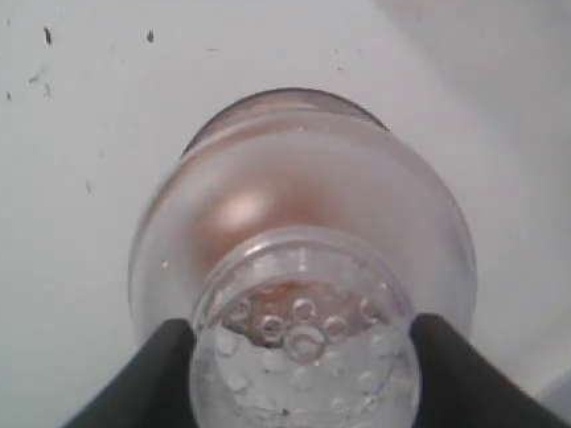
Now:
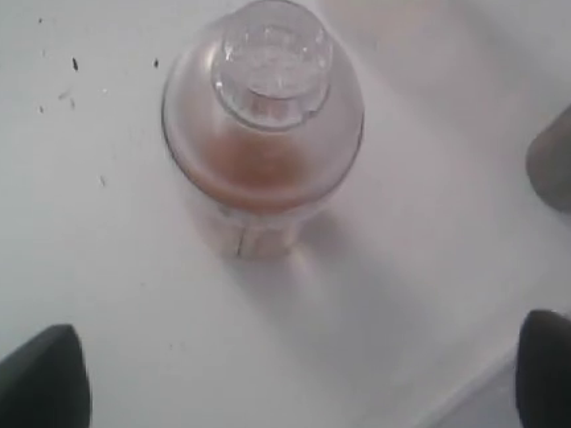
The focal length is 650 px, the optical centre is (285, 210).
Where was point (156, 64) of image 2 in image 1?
[150, 37]
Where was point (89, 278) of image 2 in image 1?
[76, 307]
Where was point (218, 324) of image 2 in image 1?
hidden
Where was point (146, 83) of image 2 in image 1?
[138, 63]
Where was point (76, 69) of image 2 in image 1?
[48, 42]
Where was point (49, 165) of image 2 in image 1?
[22, 169]
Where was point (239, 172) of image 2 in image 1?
hidden
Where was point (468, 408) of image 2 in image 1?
out of view
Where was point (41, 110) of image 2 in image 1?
[8, 97]
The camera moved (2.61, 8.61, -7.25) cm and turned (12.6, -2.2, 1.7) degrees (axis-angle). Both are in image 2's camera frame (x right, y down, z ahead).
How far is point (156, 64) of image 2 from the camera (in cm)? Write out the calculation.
In image 1: (150, 37)
Lens distortion: small
Without the rotation = (150, 37) rotated by (-12.6, 2.2, -1.7) degrees = (177, 188)
Shift in y = 188 - 64 = 124 px
Pixels from centre = 188 - 210 = -22 px
Depth = (focal length × move down - pixels from centre × move ahead) / shift = (650 × 8.61 - (-22) × (-7.25)) / 124 = (5596.5 - 159.5) / 124 = 5437 / 124 = 43.8 cm
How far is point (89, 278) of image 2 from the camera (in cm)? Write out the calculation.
In image 1: (76, 307)
Lens distortion: small
Without the rotation = (76, 307) rotated by (-12.6, 2.2, -1.7) degrees = (97, 465)
Shift in y = 465 - 278 = 187 px
Pixels from centre = 465 - 210 = 255 px
Depth = (focal length × move down - pixels from centre × move ahead) / shift = (650 × 8.61 - 255 × (-7.25)) / 187 = (5596.5 - (-1848.75)) / 187 = 7445.25 / 187 = 39.8 cm
